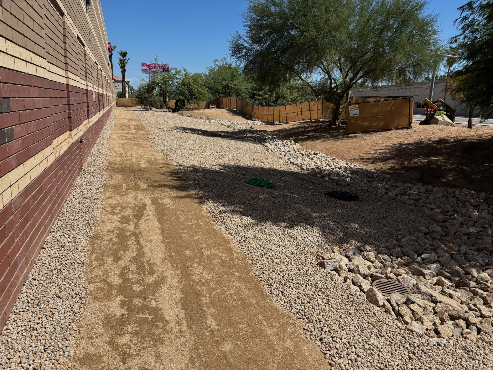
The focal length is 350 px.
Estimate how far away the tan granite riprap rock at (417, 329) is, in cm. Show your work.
Edges: (405, 325), (424, 334)
Actual size ≈ 24.5 cm
Size in the image = √((424 − 405)² + (334 − 325)²) = 21 px
Depth = focal length × actual size / size in the image = 350 × 24.5 / 21 = 408.3 cm
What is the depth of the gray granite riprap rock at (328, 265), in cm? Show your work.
Edges: (317, 264), (338, 262)
Actual size ≈ 30.9 cm
Size in the image = √((338 − 317)² + (264 − 262)²) = 21 px
Depth = focal length × actual size / size in the image = 350 × 30.9 / 21 = 515.0 cm
